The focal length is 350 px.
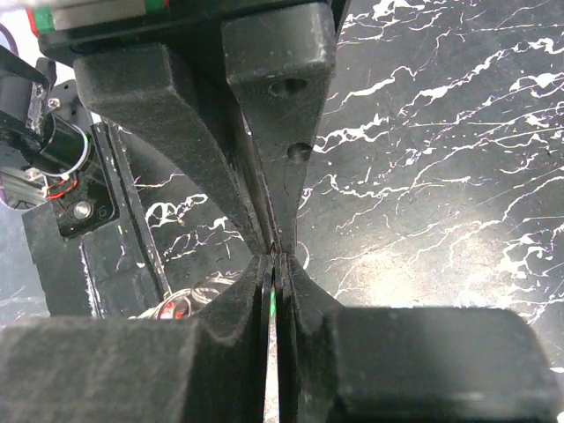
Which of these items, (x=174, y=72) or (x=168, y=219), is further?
(x=168, y=219)

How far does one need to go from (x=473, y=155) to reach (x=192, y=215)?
0.298m

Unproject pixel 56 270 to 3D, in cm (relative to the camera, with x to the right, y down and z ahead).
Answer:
(-25.1, 6.1, 38.1)

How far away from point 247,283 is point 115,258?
32.5cm

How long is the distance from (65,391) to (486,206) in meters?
0.376

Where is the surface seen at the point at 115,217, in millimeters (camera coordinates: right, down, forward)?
(-188, 3, 386)

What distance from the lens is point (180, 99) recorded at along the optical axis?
7.4cm

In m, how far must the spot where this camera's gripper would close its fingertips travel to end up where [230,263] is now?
0.215

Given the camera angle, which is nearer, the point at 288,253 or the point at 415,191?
the point at 288,253

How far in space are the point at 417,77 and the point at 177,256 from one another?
32.2 cm

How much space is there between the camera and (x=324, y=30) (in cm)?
6.7

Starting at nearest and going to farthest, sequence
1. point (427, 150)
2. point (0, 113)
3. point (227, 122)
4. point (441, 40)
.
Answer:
point (227, 122) → point (0, 113) → point (427, 150) → point (441, 40)

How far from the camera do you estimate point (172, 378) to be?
31mm

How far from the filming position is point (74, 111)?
42.7 cm

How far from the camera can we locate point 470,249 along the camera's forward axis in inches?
12.95

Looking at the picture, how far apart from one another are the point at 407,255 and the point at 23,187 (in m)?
0.431

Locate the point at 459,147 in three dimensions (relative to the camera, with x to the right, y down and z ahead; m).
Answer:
(0.181, -0.069, 0.352)

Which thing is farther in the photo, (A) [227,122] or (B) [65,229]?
(B) [65,229]

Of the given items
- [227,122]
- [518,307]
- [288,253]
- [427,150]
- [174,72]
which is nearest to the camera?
[174,72]

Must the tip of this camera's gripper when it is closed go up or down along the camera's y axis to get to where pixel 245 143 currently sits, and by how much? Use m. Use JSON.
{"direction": "up", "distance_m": 0.041}

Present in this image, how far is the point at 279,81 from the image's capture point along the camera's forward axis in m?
0.071

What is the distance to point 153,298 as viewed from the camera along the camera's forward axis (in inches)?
14.26

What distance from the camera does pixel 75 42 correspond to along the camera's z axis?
0.068 metres

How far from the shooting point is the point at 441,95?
36.7 centimetres

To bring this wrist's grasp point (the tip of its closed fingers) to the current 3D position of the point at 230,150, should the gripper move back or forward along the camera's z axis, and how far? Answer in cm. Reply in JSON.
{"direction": "back", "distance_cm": 4.3}

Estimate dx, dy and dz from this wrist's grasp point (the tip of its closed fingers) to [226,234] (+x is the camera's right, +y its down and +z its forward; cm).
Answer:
(-5.1, 0.4, 21.5)

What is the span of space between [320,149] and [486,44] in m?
0.215
